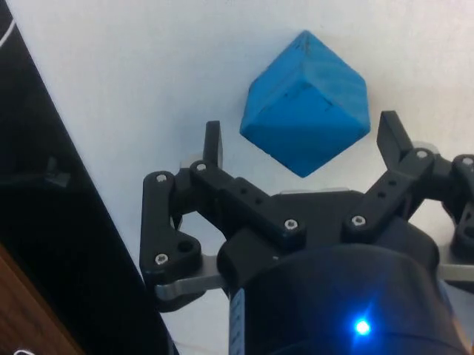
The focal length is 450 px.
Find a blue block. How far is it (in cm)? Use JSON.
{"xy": [306, 114], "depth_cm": 21.5}
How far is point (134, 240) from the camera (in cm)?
42.2
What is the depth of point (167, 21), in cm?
26.3
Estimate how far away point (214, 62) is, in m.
0.276
